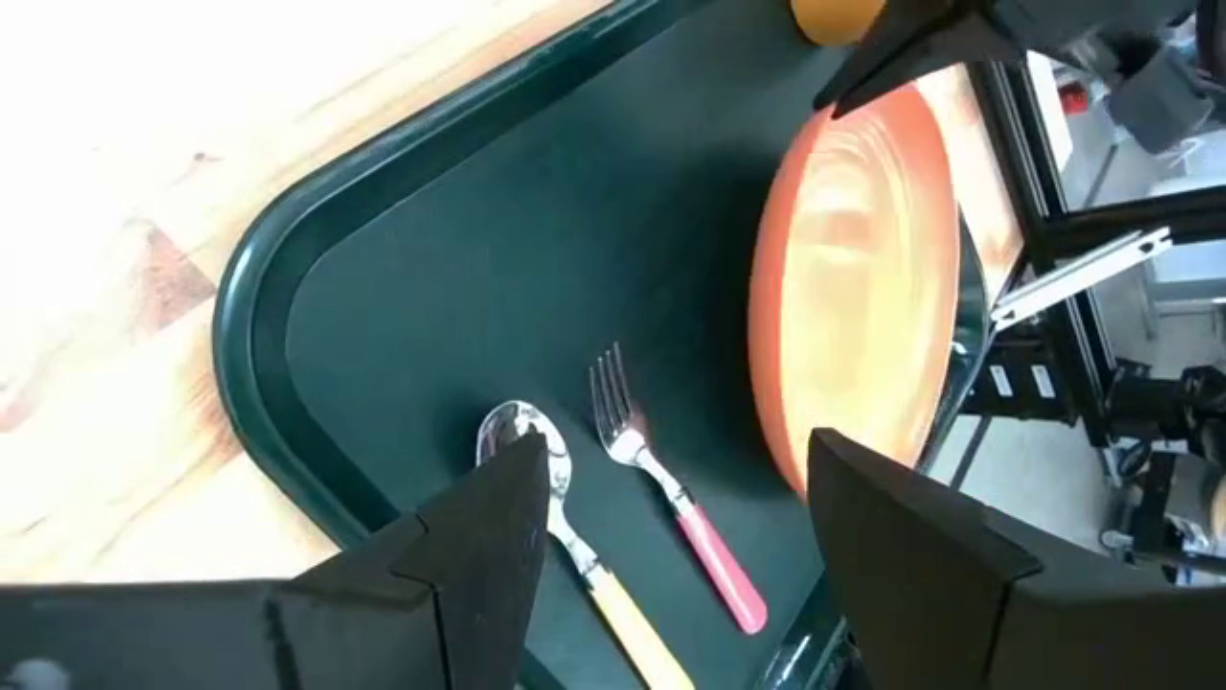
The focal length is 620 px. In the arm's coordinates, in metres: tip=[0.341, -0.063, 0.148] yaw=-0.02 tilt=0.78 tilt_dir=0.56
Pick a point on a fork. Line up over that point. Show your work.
Fork: pixel (619, 414)
Going straight down, the gripper lands at: (381, 419)
Gap right in the picture ≈ 0.107 m
Gap up in the picture ≈ -0.002 m
Picture right, in the arm's axes = (cos(yaw), sin(yaw)) = (cos(-0.02), sin(-0.02)) = (1.000, -0.020)
Picture up, in the arm's axes = (-sin(yaw), cos(yaw)) = (0.020, 1.000)
Move = gap right * picture right + gap up * picture up = 0.107 * (1.000, -0.020) + (-0.002) * (0.020, 1.000) = (0.107, -0.004) m
Goal = tip + move = (0.341, -0.063) + (0.107, -0.004) = (0.448, -0.067) m
Distance to move = sqrt(0.107^2 + (-0.004)^2) = 0.107 m
Lined up already (within 0.02 m)? 0.107 >= 0.02, so no
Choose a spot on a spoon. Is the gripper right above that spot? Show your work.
Spoon: pixel (648, 652)
Going straight down, the gripper lands at: (381, 419)
Gap right in the picture ≈ 0.123 m
Gap up in the picture ≈ -0.117 m
Picture right, in the arm's axes = (cos(yaw), sin(yaw)) = (cos(-0.02), sin(-0.02)) = (1.000, -0.020)
Picture up, in the arm's axes = (-sin(yaw), cos(yaw)) = (0.020, 1.000)
Move = gap right * picture right + gap up * picture up = 0.123 * (1.000, -0.020) + (-0.117) * (0.020, 1.000) = (0.121, -0.119) m
Goal = tip + move = (0.341, -0.063) + (0.121, -0.119) = (0.462, -0.182) m
Distance to move = sqrt(0.121^2 + (-0.119)^2) = 0.170 m
Lined up (within 0.02 m)? 0.170 >= 0.02, so no
